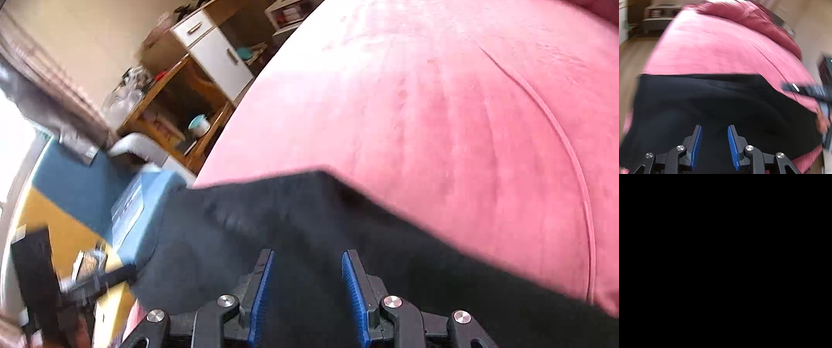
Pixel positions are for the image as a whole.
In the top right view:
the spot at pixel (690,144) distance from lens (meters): 0.07
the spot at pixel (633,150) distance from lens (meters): 0.10
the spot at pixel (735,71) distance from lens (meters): 0.34
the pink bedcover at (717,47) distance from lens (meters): 0.41
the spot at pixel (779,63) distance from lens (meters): 0.61
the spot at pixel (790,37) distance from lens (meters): 1.39
